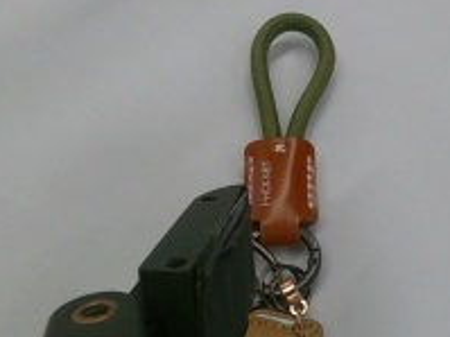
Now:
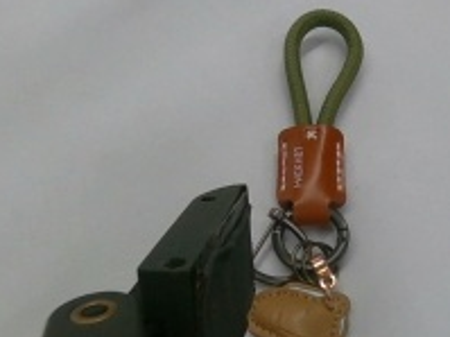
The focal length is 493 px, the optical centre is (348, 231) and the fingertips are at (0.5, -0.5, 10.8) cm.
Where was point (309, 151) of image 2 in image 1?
[277, 166]
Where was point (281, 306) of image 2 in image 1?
[248, 336]
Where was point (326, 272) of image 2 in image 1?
[297, 297]
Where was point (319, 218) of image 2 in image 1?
[289, 238]
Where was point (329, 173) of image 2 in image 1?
[299, 189]
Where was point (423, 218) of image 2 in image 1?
[402, 234]
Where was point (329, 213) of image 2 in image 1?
[299, 233]
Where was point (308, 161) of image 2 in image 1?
[276, 177]
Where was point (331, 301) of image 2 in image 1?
[302, 330]
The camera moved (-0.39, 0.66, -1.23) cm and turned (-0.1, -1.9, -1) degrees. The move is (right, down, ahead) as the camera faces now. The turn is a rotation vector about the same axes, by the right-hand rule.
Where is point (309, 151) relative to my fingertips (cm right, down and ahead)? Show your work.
In image 1: (277, 166)
Lens distortion: small
Corrected for the turn = (277, 166) rotated by (0.1, 1.9, 1) degrees = (295, 164)
Disparity in x = 295 - 309 = -14 px
Pixels from centre = 295 - 348 = -53 px
Depth = (focal length * move right - pixels from centre * move ahead) / disparity = (493 * (-0.39) - (-53) * (-1.23)) / (-14) = (-192.27 - 65.19) / (-14) = -257.46 / (-14) = 18.4 cm
Right of the camera = (x - centre x) * depth / focal length = (309 - 348) * 18.4 / 493 = -1.5 cm
Down from the camera = (y - centre y) * depth / focal length = (151 - 231) * 18.4 / 493 = -3.0 cm
Offset = (right, down, depth) - fingertips = (-1.5, -3.0, 18.4) - (0.5, -0.5, 10.8) = (-2.0, -2.5, 7.6) cm
Between the fingers? no
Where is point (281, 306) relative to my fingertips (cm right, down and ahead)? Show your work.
In image 1: (248, 336)
Lens distortion: small
Corrected for the turn = (248, 336) rotated by (0.1, 1.9, 1) degrees = (263, 333)
Disparity in y = 333 - 306 = 27 px
Pixels from centre = 333 - 231 = 102 px
Depth = (focal length * move down - pixels from centre * move ahead) / disparity = (493 * 0.66 - 102 * (-1.23)) / 27 = (325.38 - (-125.46)) / 27 = 450.84 / 27 = 16.7 cm
Right of the camera = (x - centre x) * depth / focal length = (281 - 348) * 16.7 / 493 = -2.3 cm
Down from the camera = (y - centre y) * depth / focal length = (306 - 231) * 16.7 / 493 = 2.5 cm
Offset = (right, down, depth) - fingertips = (-2.3, 2.5, 16.7) - (0.5, -0.5, 10.8) = (-2.8, 3.0, 5.9) cm
Between the fingers? no
